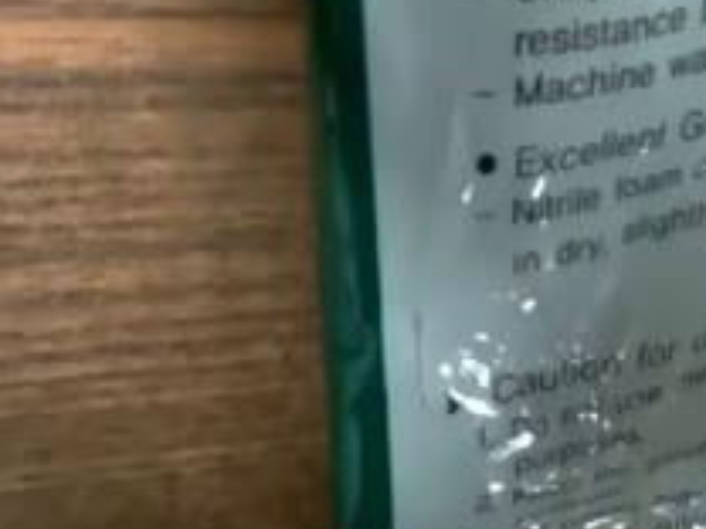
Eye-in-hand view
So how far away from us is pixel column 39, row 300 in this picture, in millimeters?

Around 79 millimeters

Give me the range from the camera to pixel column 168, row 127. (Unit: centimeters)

Around 7.7 centimeters

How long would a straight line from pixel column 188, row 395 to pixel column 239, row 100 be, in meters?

Around 0.024 meters

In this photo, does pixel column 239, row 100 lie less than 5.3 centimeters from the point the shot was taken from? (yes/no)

No

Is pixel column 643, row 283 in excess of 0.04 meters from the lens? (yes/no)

Yes

